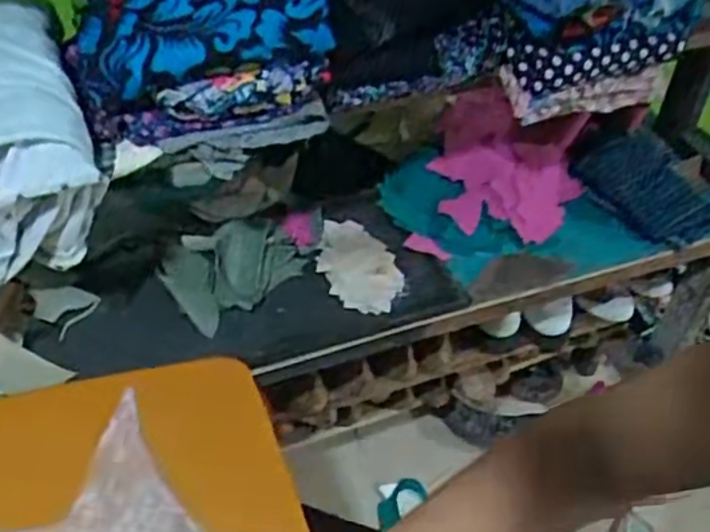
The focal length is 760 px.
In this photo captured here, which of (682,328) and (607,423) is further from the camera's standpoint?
(682,328)

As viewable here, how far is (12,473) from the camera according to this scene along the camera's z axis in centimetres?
69.2

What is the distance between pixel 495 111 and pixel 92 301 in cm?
65.6

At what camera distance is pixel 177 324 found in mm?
879

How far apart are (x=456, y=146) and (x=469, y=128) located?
0.132ft

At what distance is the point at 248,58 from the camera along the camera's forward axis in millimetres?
684

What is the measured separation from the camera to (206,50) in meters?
0.67

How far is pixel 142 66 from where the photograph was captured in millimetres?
682

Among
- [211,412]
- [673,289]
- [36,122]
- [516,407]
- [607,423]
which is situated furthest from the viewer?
[516,407]

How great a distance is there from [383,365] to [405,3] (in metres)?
0.51

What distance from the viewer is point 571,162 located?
114.3 cm

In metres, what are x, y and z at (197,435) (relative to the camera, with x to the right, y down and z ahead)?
(-0.148, 0.159, 0.716)

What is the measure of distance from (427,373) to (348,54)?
1.854ft

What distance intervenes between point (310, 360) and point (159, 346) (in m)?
0.18

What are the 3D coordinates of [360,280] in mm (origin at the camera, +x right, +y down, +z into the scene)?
(7, 18, 956)

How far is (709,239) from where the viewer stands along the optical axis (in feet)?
3.62

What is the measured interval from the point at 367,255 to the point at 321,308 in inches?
4.25

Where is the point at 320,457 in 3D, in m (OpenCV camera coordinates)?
(-0.071, 0.394, 1.562)

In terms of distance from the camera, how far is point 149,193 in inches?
41.75

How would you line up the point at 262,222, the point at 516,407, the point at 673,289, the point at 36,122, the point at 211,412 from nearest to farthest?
1. the point at 36,122
2. the point at 211,412
3. the point at 262,222
4. the point at 673,289
5. the point at 516,407

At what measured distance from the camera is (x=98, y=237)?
98.8cm

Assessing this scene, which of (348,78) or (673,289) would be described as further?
(673,289)

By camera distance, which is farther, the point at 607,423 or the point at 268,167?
the point at 268,167
